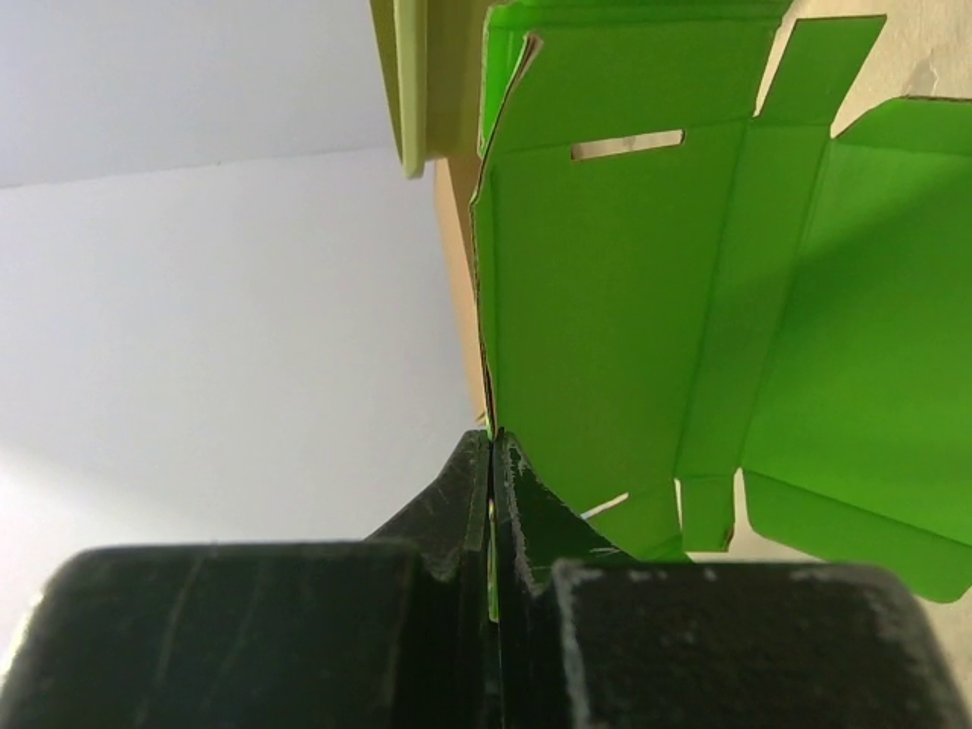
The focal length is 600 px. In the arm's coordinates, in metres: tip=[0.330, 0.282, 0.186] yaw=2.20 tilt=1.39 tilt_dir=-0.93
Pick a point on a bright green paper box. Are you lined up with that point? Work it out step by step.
Bright green paper box: at (740, 295)
Spot straight below the gripper: (873, 385)
Gap right in the image ≈ -0.029 m
Gap up in the image ≈ 0.011 m
Image right, in the arm's axes = (cos(yaw), sin(yaw)) = (cos(2.20), sin(2.20)) = (-0.589, 0.808)
Image up, in the arm's axes = (-sin(yaw), cos(yaw)) = (-0.808, -0.589)
Move = gap right · image right + gap up · image up = -0.029 · (-0.589, 0.808) + 0.011 · (-0.808, -0.589) = (0.008, -0.030) m
Target = tip + move = (0.330, 0.282) + (0.008, -0.030) = (0.338, 0.252) m
Distance to move = √(0.008² + (-0.030)²) = 0.031 m
Lined up (within 0.02 m)? 0.031 ≥ 0.02, so no
